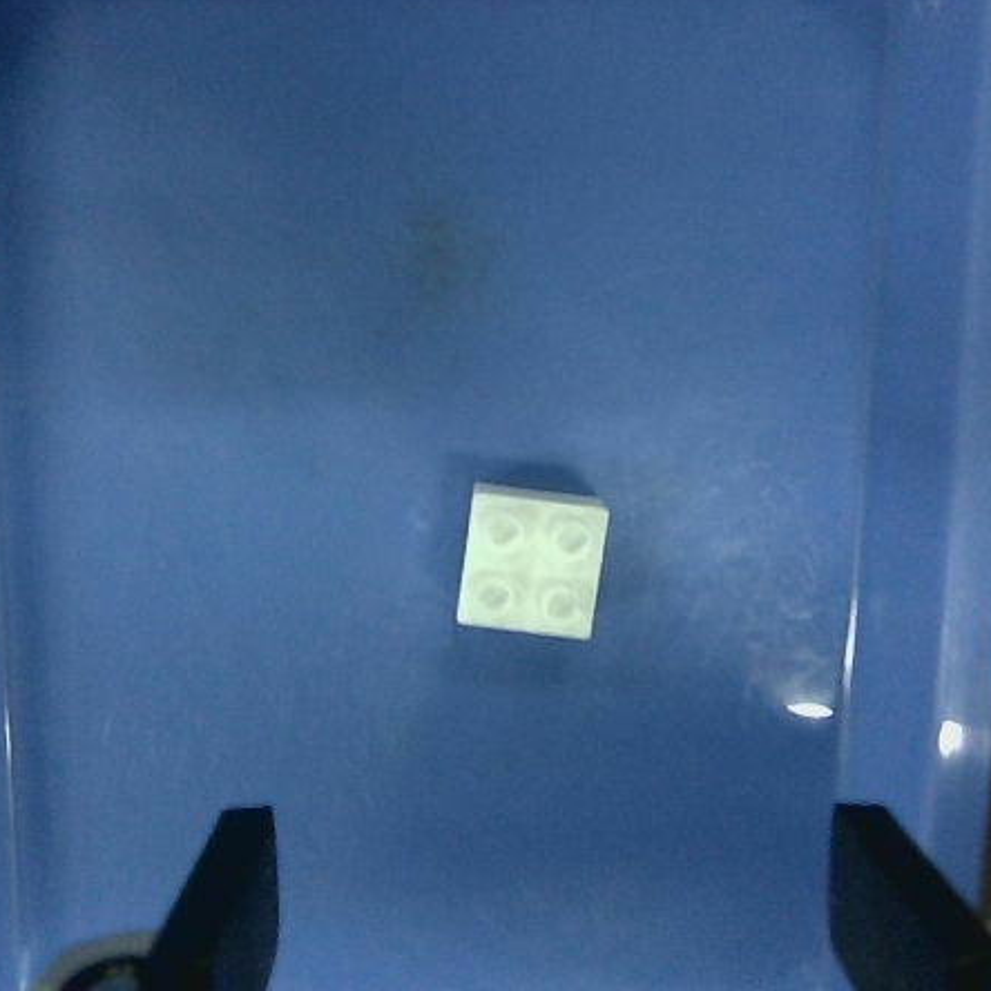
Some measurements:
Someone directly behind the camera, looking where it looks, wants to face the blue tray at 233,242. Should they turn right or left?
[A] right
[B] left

B

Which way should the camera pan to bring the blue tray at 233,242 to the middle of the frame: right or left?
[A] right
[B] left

B

